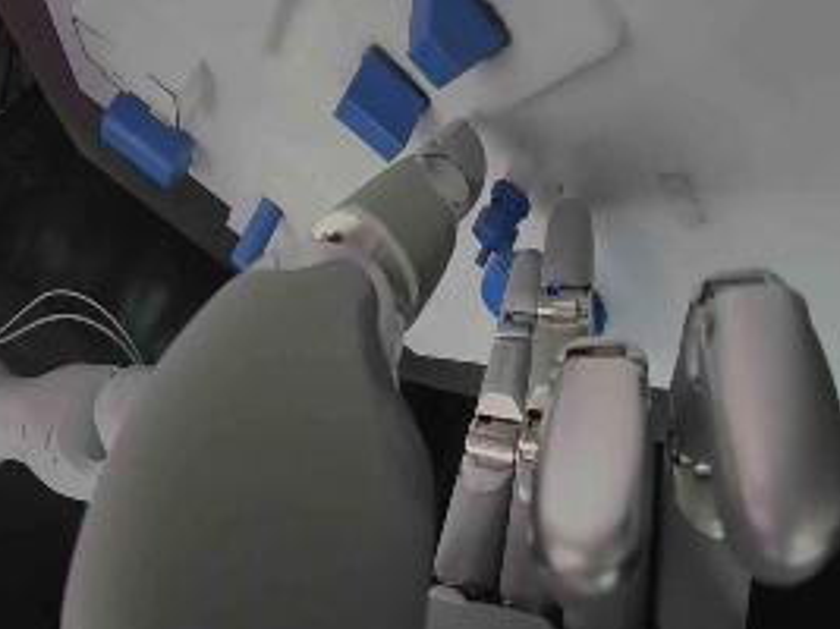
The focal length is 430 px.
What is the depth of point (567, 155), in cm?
12.1
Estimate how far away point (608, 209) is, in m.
0.129
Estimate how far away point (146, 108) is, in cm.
23.2
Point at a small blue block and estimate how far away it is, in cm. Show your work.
Location: (382, 105)
Endpoints: (354, 83), (415, 128)
Span in the image = sqrt((415 - 354)^2 + (128 - 83)^2) = 76 px
Physical span: about 2.0 cm
Depth = focal length * physical span / span in the image = 430 * 2.0 / 76 = 11.3 cm
